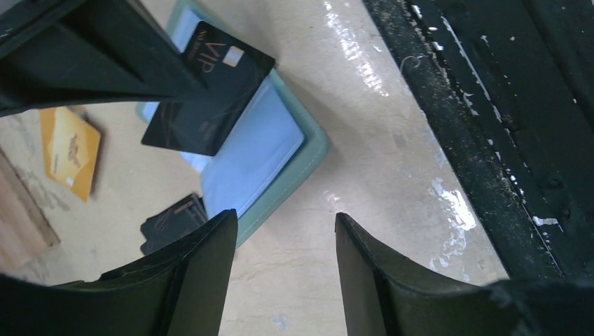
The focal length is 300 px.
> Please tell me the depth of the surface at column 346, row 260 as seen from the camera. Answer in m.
0.116 m
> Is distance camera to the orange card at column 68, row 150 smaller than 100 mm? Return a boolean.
false
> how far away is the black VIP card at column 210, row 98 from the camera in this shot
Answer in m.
0.183 m
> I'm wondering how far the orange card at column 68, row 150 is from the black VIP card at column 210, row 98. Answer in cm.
19.8 cm
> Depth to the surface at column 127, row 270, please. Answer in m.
0.078 m
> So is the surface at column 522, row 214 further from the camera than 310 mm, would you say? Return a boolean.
false
